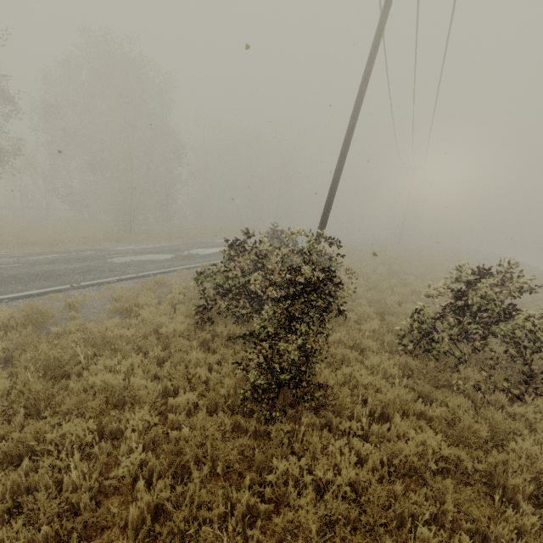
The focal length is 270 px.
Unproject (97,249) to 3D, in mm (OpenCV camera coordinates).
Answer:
(-10275, -1281, 16078)

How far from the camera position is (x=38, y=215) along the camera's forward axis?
31.0m

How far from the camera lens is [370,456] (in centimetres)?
387

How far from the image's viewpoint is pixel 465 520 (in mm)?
3482

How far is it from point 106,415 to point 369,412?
4494 millimetres

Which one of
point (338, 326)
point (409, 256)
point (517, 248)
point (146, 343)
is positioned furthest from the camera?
point (517, 248)

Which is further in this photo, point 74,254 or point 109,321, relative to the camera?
point 74,254

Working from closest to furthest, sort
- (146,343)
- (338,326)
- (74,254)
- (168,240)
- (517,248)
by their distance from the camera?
(146,343) < (338,326) < (74,254) < (168,240) < (517,248)

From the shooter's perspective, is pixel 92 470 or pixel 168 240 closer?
pixel 92 470

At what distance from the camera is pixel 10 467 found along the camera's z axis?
366 cm

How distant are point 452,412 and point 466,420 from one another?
969 mm

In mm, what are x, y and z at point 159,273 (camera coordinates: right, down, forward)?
(-5286, 100, 12766)

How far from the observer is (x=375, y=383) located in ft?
18.6

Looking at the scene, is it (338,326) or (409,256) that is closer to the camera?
(338,326)

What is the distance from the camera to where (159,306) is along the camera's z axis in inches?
346

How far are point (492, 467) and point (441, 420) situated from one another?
2.76 feet

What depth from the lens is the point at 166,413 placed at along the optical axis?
4766 mm

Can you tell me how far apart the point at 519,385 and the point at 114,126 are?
3056 cm

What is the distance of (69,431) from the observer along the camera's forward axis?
376cm

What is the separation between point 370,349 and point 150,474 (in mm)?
5735

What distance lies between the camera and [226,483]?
3443 millimetres

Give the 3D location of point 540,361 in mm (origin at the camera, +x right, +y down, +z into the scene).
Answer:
(7005, 2357, 7082)
